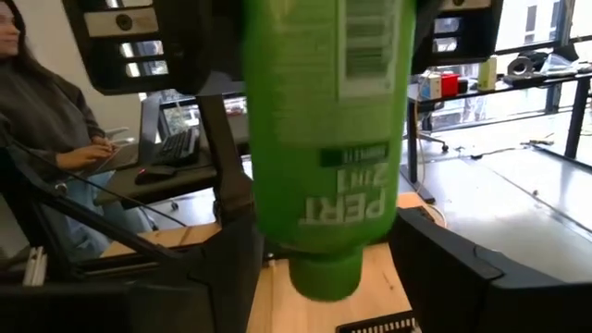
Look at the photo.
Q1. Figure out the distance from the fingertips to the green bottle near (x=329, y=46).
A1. The gap is 2.6 inches.

